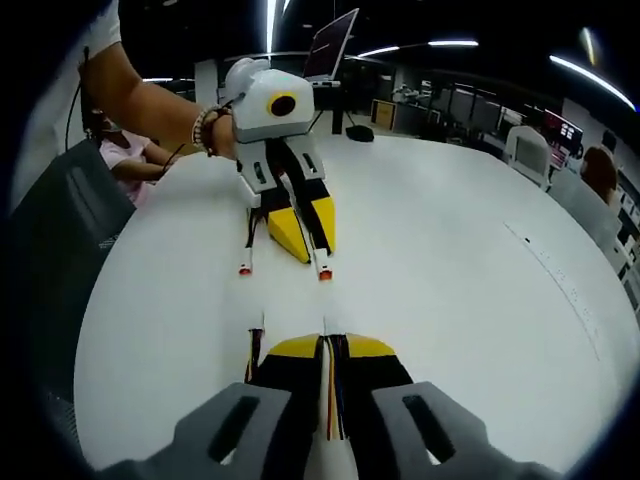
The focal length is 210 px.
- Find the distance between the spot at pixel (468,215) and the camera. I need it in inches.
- 9.9 in
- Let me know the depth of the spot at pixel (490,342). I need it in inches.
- 4.5 in
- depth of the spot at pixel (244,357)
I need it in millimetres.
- 112 mm
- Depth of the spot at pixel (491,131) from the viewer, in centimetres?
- 318.2 cm
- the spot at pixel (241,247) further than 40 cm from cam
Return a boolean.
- False
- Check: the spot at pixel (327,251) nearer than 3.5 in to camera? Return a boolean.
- False
